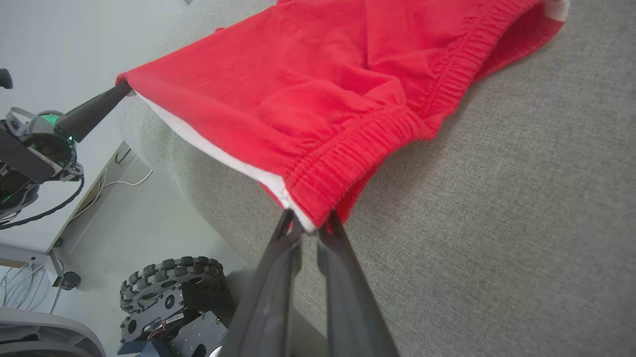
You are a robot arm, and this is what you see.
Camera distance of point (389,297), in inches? Point (389,297) has a depth from the camera of 5.0 inches.
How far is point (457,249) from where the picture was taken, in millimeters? The z-distance from the camera to point (457,249) is 117 millimeters.
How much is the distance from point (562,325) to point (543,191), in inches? In the real scene, point (562,325) and point (543,191) are separated by 2.2 inches, point to point.
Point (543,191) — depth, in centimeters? In this image, the depth of point (543,191) is roughly 10.4 centimeters.
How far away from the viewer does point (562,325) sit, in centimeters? The range from the camera to point (562,325) is 9.2 centimeters.
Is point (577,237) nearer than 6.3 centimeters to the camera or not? Nope
